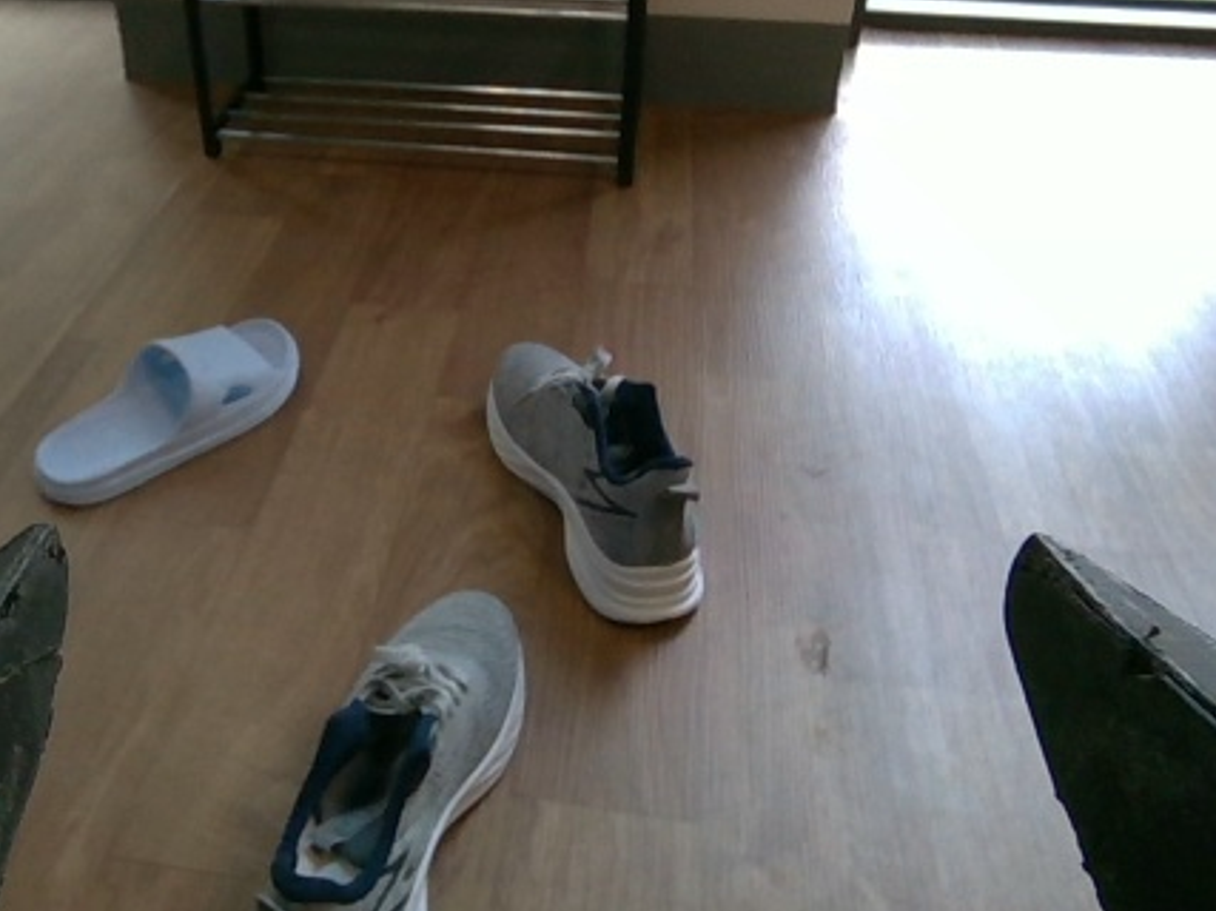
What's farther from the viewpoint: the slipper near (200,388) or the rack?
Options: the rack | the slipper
the rack
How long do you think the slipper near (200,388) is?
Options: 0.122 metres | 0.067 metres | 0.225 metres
0.225 metres
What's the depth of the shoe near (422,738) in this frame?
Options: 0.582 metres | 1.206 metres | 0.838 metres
0.582 metres
